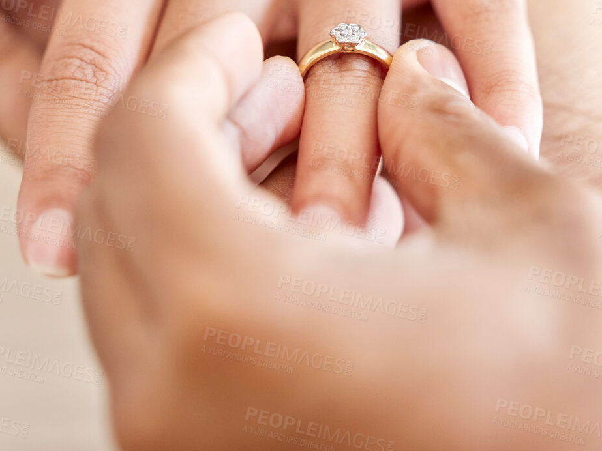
**Along the viewing direction, how far away is the gold jewelry?**
It's about 10 inches away.

